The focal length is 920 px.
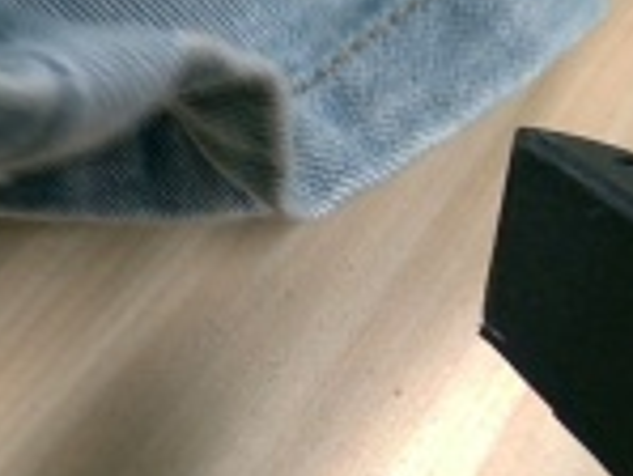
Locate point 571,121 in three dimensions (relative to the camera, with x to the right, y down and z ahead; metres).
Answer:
(0.050, -0.024, 0.204)

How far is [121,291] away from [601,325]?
88mm

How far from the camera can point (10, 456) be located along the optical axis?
0.474 feet

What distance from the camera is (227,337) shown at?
0.541ft

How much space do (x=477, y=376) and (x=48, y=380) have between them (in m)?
0.077

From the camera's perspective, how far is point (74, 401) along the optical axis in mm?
151

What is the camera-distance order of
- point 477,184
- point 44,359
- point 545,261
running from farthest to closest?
point 477,184 > point 44,359 > point 545,261

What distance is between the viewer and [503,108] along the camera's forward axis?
19.9 centimetres

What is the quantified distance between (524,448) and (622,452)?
84 mm

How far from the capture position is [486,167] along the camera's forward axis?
194 mm

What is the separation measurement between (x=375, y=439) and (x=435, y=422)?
1.1cm

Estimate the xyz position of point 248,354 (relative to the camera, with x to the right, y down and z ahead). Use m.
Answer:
(-0.012, 0.020, 0.165)

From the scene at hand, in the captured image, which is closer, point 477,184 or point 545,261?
point 545,261

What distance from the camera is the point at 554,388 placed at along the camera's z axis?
0.337ft

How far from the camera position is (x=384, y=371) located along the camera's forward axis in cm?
17.2

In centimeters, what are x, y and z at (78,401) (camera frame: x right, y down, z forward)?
(-3.9, 2.8, 15.1)

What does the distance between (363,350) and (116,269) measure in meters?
0.046

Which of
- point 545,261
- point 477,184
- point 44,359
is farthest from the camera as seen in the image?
point 477,184

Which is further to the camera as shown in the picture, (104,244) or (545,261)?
(104,244)

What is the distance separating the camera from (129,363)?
0.157 meters

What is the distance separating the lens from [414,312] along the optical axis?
0.178 m
